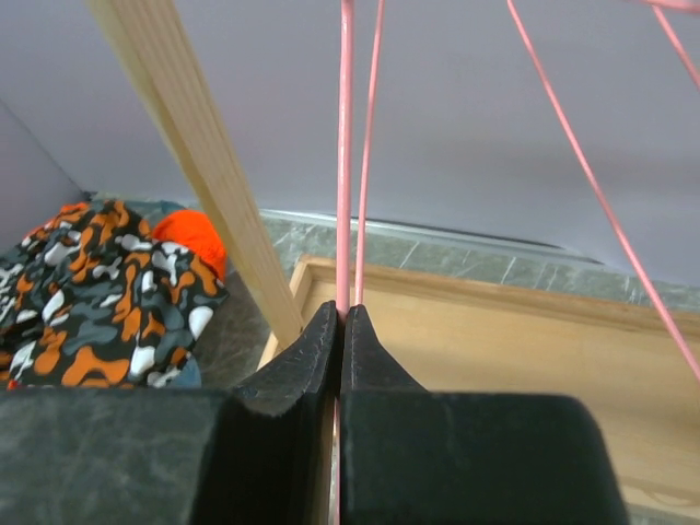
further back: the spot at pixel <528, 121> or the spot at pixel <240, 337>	the spot at pixel <240, 337>
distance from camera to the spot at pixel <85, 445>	3.1 centimeters
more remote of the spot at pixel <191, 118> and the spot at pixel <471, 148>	the spot at pixel <471, 148>
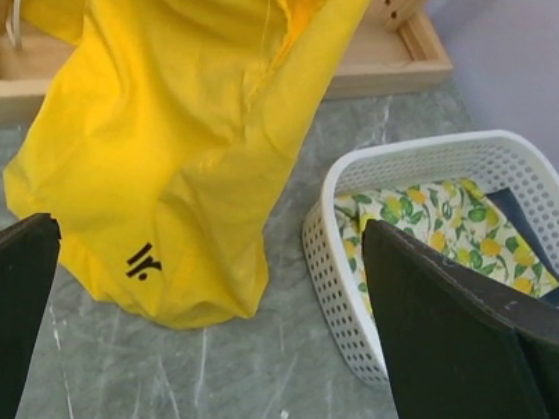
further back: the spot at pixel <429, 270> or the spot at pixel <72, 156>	the spot at pixel <72, 156>
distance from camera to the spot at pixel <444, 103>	76.2 centimeters
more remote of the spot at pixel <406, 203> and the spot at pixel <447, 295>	the spot at pixel <406, 203>
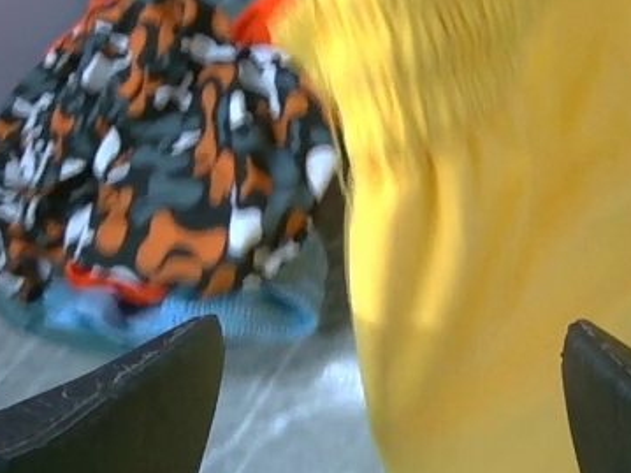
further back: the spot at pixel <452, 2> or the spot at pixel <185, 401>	the spot at pixel <452, 2>
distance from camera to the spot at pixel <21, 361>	71.5 centimeters
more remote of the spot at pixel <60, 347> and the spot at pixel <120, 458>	the spot at pixel <60, 347>
